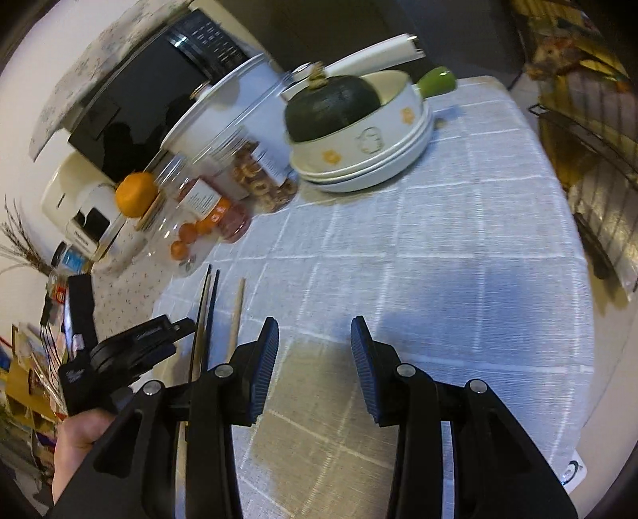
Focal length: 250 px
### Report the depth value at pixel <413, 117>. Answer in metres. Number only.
0.177

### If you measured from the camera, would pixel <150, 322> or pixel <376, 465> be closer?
pixel <376, 465>

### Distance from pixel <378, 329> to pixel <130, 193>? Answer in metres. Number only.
0.388

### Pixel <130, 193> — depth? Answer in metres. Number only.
0.292

